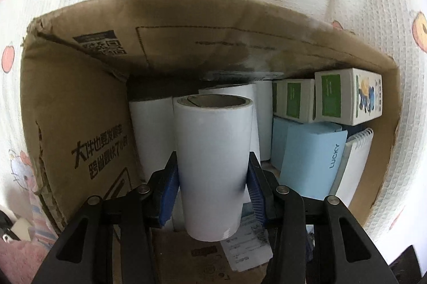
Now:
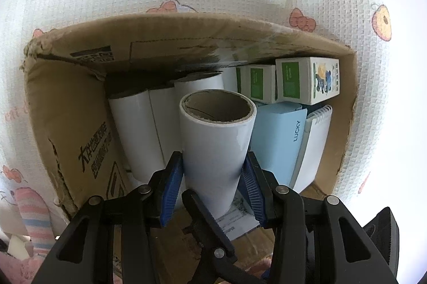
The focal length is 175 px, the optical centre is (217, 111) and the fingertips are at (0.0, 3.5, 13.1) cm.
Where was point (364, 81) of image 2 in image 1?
[407, 100]
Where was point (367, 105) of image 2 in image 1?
[410, 128]
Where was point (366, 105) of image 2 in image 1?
[409, 128]
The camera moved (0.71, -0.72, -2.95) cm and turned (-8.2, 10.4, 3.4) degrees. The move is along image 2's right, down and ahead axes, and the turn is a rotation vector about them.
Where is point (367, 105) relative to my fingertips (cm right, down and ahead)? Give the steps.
Match in image 1: (410, 128)
Lens distortion: too large to triangulate
Depth by eye: about 19.1 cm
Right of the camera: about 22.7 cm
Down from the camera: about -0.9 cm
From the fingertips = (right, down, depth) - fingertips = (22.7, -0.9, 19.1) - (0.0, 3.5, 13.1) = (22.7, -4.4, 6.0) cm
Between the fingers? no
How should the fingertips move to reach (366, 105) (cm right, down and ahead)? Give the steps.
Match in image 1: (409, 128)
Lens distortion: too large to triangulate
Depth by eye: about 19.3 cm
Right of the camera: about 22.7 cm
Down from the camera: about -0.9 cm
From the fingertips = (right, down, depth) - fingertips = (22.7, -0.9, 19.3) - (0.0, 3.5, 13.1) = (22.7, -4.4, 6.2) cm
Between the fingers? no
